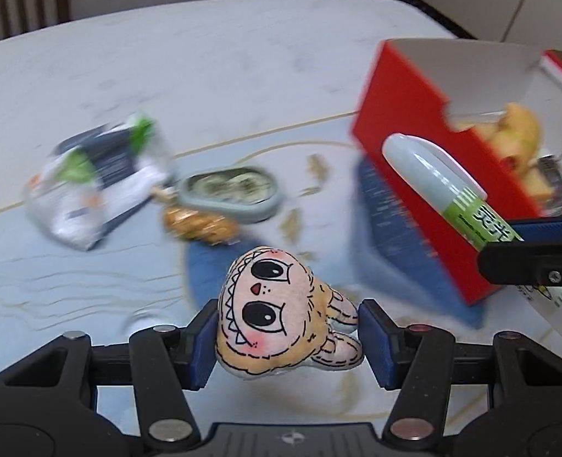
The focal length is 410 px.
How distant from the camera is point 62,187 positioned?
262 millimetres

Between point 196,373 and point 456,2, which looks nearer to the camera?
point 196,373

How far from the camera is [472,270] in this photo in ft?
0.938

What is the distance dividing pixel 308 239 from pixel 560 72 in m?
0.384

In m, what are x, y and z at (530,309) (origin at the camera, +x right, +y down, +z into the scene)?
(0.215, 0.072, 0.305)

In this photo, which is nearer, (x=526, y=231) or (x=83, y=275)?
(x=526, y=231)

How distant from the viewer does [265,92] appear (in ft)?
1.362

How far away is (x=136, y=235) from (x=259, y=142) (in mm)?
144

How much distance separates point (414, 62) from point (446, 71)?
54 mm

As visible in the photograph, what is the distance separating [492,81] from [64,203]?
1.496ft

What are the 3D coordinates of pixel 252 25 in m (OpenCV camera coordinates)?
(-0.039, -0.269, 0.499)

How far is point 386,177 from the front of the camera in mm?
362

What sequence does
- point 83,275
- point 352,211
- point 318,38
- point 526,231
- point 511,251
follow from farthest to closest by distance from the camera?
point 318,38, point 352,211, point 83,275, point 526,231, point 511,251

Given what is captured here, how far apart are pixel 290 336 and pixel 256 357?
13 millimetres

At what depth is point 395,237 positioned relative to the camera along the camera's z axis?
1.080ft

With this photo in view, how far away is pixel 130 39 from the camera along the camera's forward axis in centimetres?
44.3

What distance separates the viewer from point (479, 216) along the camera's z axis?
176 mm

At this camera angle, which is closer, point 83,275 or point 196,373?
point 196,373

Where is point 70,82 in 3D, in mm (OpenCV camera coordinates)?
(-229, -154, 384)

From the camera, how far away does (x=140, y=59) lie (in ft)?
1.380

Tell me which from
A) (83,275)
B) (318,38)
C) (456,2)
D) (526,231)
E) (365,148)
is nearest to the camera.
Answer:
(526,231)

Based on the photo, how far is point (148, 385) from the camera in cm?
7.7

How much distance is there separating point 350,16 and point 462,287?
1.497ft
